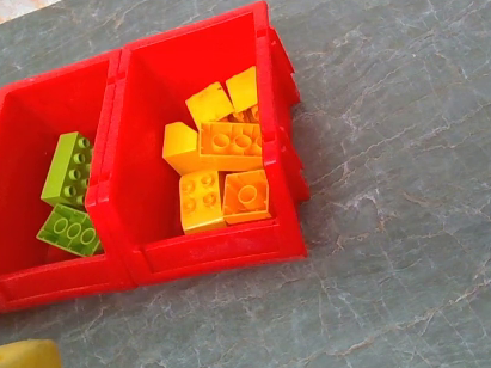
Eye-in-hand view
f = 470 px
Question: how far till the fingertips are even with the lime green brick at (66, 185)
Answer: ~10.7 in

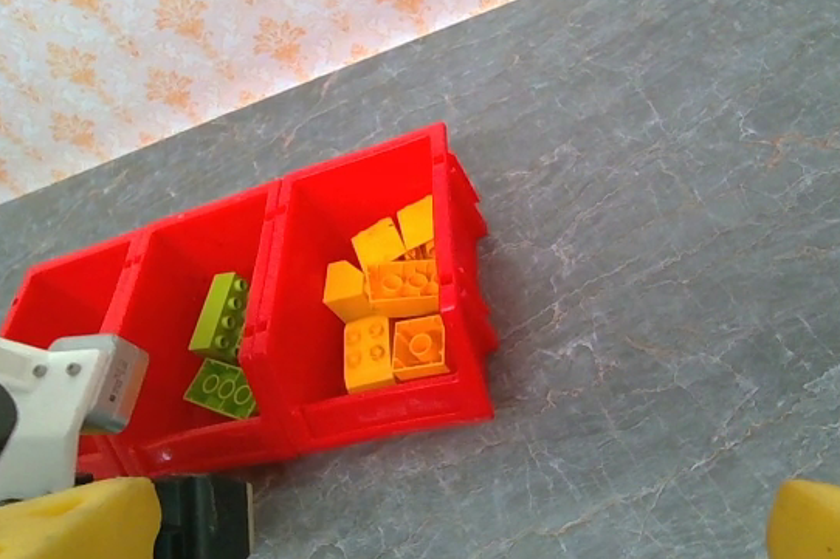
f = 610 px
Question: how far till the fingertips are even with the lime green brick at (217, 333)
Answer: ~11.4 in

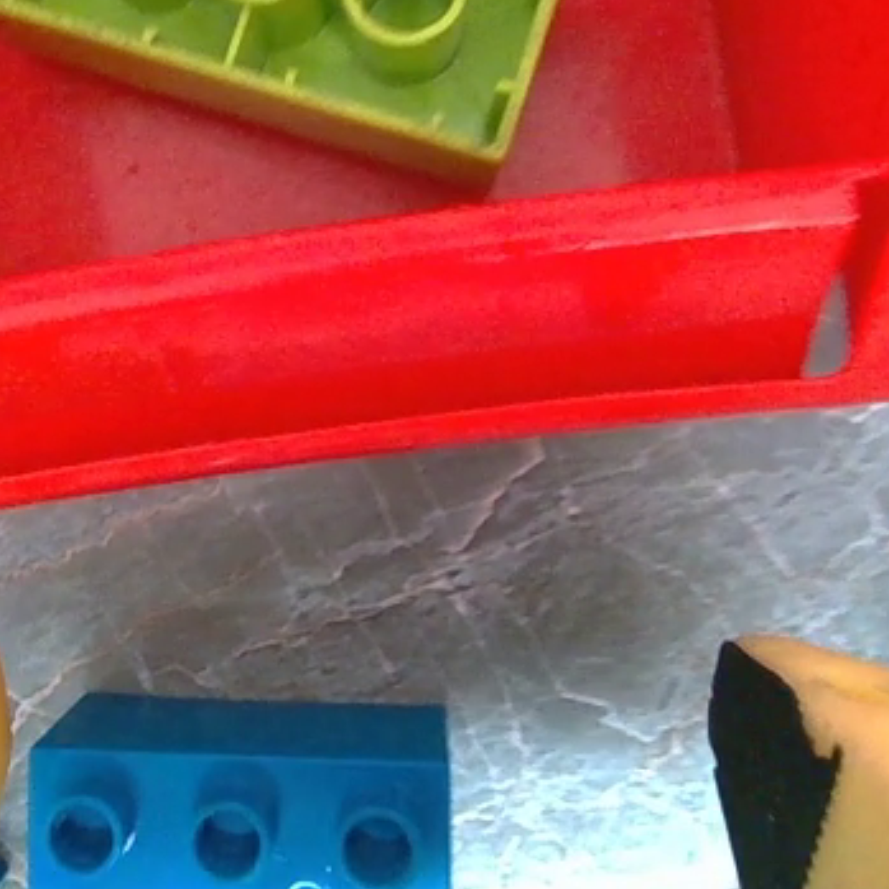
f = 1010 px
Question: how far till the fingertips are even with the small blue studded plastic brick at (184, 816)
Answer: ~0.3 in

